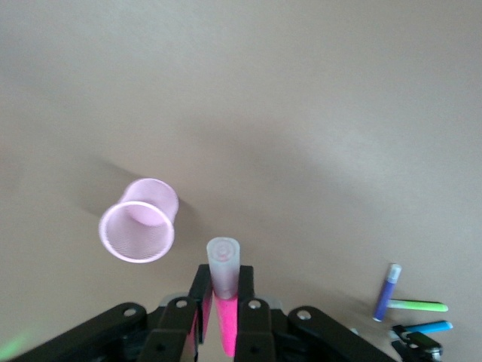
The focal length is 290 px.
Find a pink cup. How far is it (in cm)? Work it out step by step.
Pixel: (136, 229)
Edges: (115, 255), (173, 190)
Size in pixels = √((173 − 115)² + (255 − 190)²) = 87 px
Real size ≈ 12.5 cm
Depth = focal length × real size ÷ size in pixels = 290 × 12.5 ÷ 87 = 41.7 cm
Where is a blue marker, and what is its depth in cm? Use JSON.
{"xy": [394, 273], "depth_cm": 55.2}
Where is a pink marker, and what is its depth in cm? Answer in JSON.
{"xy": [223, 249], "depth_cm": 13.5}
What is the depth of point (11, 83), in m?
0.38
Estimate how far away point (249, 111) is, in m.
0.43
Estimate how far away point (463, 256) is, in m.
0.56
